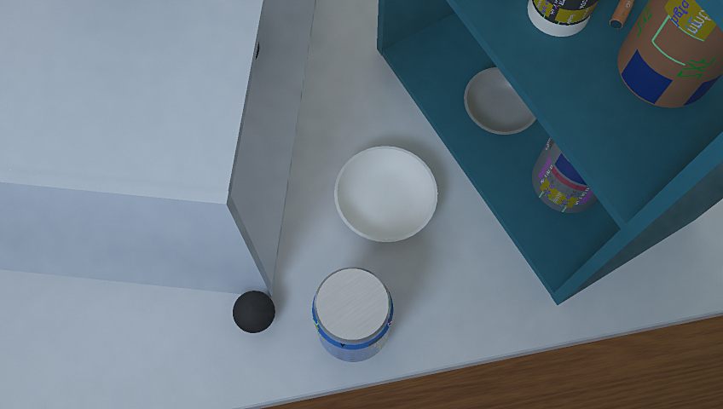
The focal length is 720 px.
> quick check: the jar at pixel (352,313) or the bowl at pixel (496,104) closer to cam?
the jar
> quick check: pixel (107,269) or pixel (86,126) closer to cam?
pixel (86,126)
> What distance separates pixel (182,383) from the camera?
roughly 67.3 centimeters
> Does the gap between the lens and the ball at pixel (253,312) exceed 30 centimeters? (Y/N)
Y
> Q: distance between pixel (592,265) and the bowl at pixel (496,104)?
roughly 24.1 centimeters
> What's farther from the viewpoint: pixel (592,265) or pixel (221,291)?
pixel (221,291)
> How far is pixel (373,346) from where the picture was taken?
roughly 62.5 centimeters
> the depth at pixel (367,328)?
roughly 59.6 centimeters
